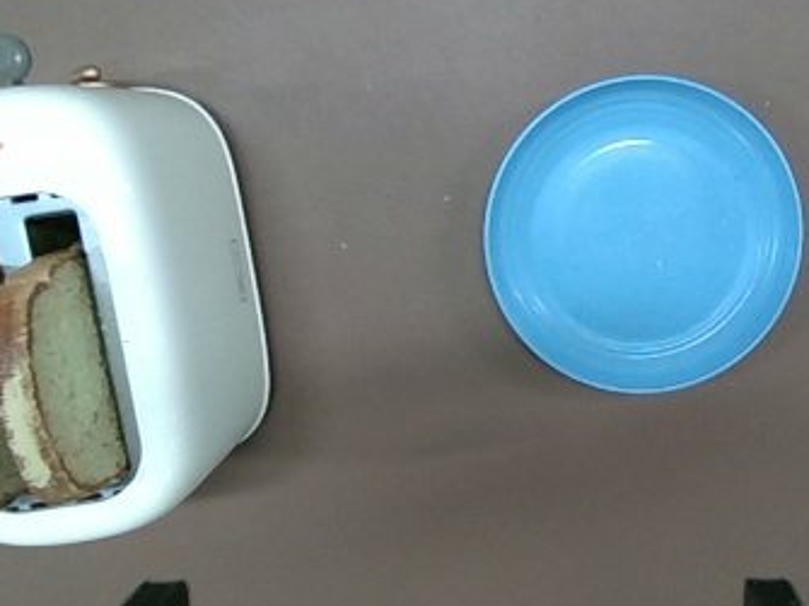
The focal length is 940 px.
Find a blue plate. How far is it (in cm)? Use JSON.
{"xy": [643, 223], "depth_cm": 59.8}
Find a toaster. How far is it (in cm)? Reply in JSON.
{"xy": [15, 170], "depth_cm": 43.1}
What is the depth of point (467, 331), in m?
0.611
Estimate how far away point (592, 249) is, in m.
0.599
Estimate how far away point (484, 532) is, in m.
0.627
